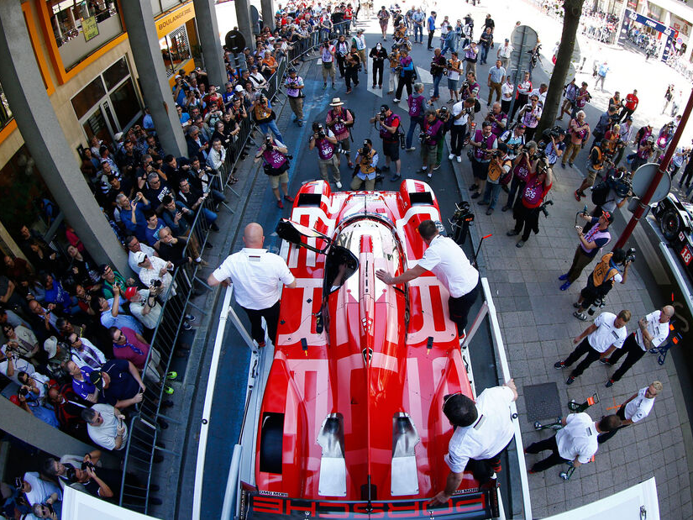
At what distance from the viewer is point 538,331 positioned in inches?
295

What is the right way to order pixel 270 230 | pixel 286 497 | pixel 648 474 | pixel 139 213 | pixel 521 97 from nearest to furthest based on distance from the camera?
pixel 286 497 → pixel 648 474 → pixel 139 213 → pixel 270 230 → pixel 521 97

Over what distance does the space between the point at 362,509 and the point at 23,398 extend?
14.0 feet

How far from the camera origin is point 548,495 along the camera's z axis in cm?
557

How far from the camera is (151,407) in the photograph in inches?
241

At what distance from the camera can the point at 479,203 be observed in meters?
10.3

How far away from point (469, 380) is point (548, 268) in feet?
14.5

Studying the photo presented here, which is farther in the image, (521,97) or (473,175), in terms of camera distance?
(521,97)

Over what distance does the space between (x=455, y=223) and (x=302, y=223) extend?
282cm

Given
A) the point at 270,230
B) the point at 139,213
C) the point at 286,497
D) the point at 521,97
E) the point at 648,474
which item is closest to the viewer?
the point at 286,497

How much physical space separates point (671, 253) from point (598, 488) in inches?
226

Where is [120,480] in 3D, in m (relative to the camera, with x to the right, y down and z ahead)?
(-2.53, 2.48, 5.11)

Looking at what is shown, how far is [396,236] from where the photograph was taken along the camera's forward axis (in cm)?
684

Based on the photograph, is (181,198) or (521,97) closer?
(181,198)

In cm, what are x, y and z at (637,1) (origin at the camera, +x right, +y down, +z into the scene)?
(1967, -1745, 2969)

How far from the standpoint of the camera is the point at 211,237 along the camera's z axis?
9.35m

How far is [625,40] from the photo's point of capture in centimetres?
2826

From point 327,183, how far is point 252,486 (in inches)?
229

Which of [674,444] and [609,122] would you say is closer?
[674,444]

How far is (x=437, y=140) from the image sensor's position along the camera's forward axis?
1048 cm

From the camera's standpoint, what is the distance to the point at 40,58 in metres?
8.46

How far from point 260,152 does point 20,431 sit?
617 cm

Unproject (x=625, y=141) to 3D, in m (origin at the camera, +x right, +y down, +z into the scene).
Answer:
(7.05, -3.00, 11.13)
